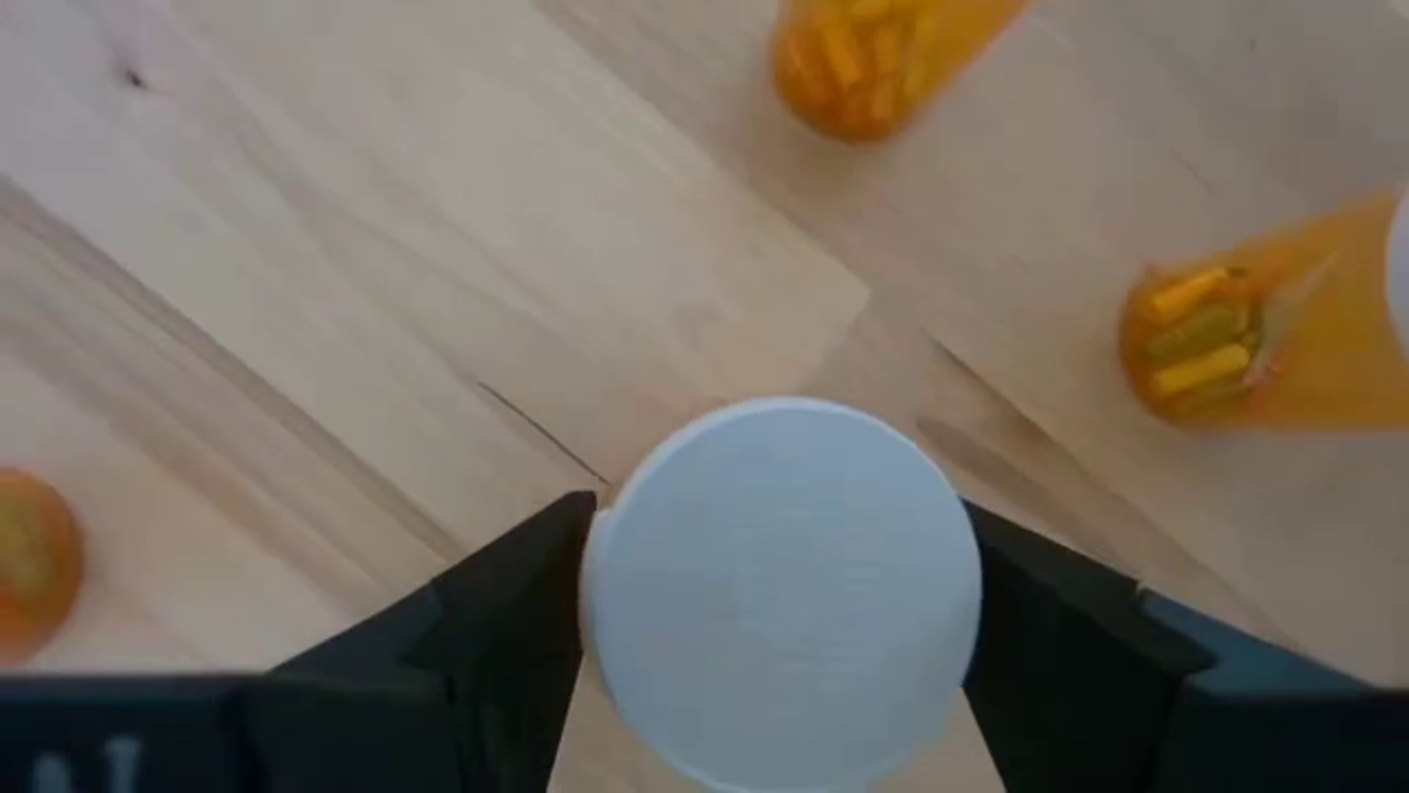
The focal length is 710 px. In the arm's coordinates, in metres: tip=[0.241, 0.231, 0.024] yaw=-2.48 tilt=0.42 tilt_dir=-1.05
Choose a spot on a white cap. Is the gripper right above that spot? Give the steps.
White cap: at (780, 565)
Spot straight below the gripper: (771, 519)
Error right in the image ≈ -0.003 m
Error up in the image ≈ -0.001 m
Image right, in the arm's axes = (cos(yaw), sin(yaw)) = (cos(-2.48), sin(-2.48)) = (-0.789, -0.614)
Image up, in the arm's axes = (-sin(yaw), cos(yaw)) = (0.614, -0.789)
Move = error right × image right + error up × image up = -0.003 × (-0.789, -0.614) + (-0.001) × (0.614, -0.789) = (0.002, 0.003) m
Target = tip + move = (0.241, 0.231) + (0.002, 0.003) = (0.243, 0.234) m
Distance to move = √(0.002² + 0.003²) = 0.004 m
Lined up (within 0.02 m)? 0.004 < 0.02, so yes
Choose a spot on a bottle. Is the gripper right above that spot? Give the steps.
Bottle: at (868, 53)
Spot straight below the gripper: (771, 519)
Error right in the image ≈ 0.022 m
Error up in the image ≈ 0.085 m
Image right, in the arm's axes = (cos(yaw), sin(yaw)) = (cos(-2.48), sin(-2.48)) = (-0.789, -0.614)
Image up, in the arm's axes = (-sin(yaw), cos(yaw)) = (0.614, -0.789)
Move = error right × image right + error up × image up = 0.022 × (-0.789, -0.614) + 0.085 × (0.614, -0.789) = (0.035, -0.081) m
Target = tip + move = (0.241, 0.231) + (0.035, -0.081) = (0.276, 0.150) m
Distance to move = √(0.035² + (-0.081)²) = 0.088 m
Lined up (within 0.02 m)? 0.088 ≥ 0.02, so no
